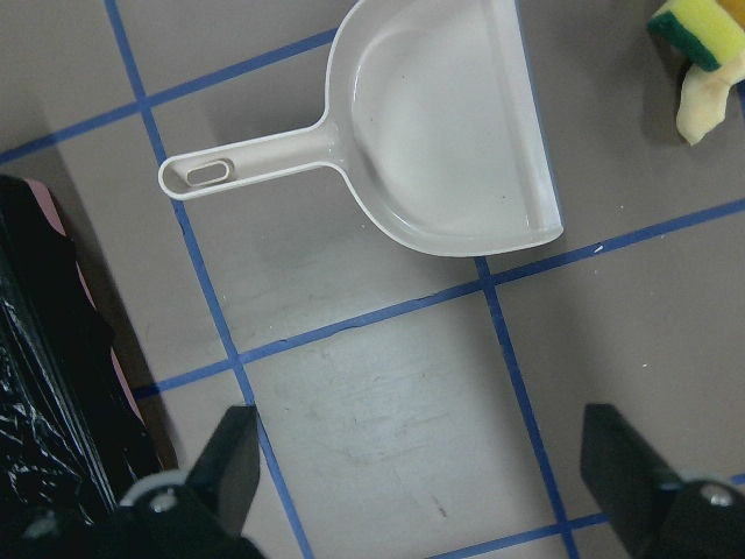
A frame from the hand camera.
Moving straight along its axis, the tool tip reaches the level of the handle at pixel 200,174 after 23.8 cm.
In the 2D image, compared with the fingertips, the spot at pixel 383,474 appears lower.
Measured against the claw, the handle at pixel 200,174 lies left.
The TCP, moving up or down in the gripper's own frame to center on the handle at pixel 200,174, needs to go 6.4 cm up.
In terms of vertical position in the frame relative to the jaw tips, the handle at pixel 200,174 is further up.
